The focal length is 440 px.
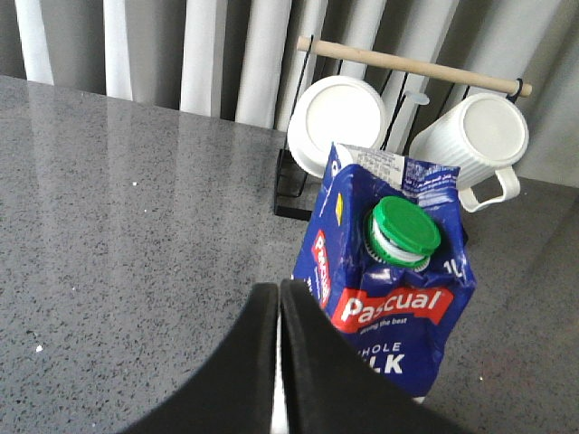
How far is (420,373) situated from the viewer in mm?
212

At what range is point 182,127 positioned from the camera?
2.030 ft

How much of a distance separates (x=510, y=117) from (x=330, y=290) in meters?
0.323

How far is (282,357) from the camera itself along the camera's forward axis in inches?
3.80

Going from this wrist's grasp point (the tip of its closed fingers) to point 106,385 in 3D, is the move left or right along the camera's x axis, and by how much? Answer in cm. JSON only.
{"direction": "left", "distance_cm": 12.4}

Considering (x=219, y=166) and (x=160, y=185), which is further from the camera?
(x=219, y=166)

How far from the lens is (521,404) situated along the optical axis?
356 millimetres

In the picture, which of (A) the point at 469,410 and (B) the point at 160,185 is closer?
(A) the point at 469,410

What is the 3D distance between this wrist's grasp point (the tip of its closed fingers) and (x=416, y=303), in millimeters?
98

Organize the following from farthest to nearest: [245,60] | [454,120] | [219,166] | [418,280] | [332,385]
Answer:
[245,60] > [219,166] > [454,120] > [418,280] > [332,385]

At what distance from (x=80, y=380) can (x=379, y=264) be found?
0.236m

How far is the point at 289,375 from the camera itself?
0.277 feet

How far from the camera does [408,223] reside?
18.9cm

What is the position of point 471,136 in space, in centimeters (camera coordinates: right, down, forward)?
(16.7, -5.8, 41.2)

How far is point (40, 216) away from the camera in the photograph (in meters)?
0.425

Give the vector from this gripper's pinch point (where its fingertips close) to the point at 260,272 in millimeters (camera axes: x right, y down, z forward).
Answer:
(-27, 36, 301)

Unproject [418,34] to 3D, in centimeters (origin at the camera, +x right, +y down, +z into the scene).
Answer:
(16.4, -20.9, 57.1)

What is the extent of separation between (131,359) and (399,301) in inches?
8.63

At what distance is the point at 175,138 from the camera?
0.589m

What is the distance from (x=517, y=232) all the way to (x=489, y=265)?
9.6 centimetres

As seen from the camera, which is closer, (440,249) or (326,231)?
(440,249)

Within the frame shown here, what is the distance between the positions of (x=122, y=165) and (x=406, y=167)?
388mm

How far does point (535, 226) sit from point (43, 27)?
69.5 centimetres

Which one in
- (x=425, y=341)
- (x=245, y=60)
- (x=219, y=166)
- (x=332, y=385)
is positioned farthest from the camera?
(x=245, y=60)

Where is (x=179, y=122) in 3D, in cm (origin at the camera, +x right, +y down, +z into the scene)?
(-15.4, -10.7, 62.6)

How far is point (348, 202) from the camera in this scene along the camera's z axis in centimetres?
19.2

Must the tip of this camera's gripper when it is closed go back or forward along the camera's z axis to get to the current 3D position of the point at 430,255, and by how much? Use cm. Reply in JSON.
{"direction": "forward", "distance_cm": 7.4}
